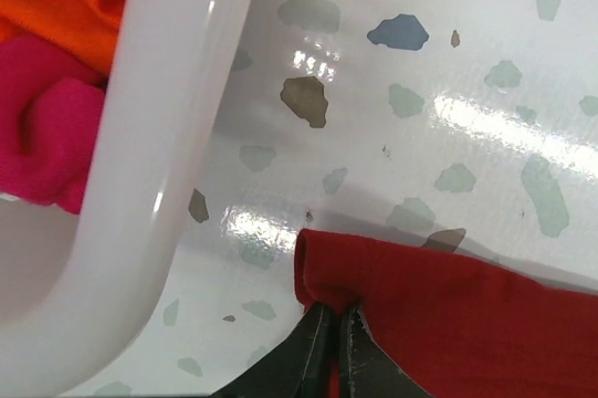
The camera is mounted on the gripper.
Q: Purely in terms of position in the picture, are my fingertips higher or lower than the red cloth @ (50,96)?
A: Lower.
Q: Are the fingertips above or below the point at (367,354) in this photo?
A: Above.
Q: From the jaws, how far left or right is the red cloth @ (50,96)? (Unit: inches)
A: Left: 2.1 inches.
